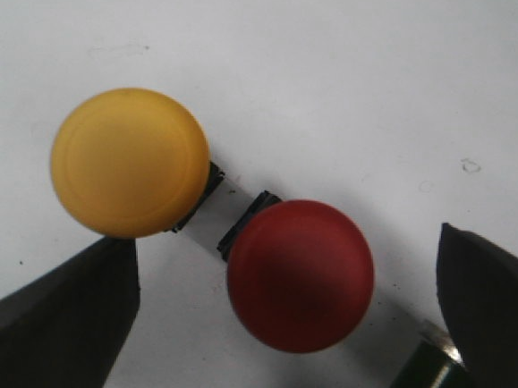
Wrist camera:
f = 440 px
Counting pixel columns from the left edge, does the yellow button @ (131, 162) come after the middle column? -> no
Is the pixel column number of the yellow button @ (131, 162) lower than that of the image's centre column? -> yes
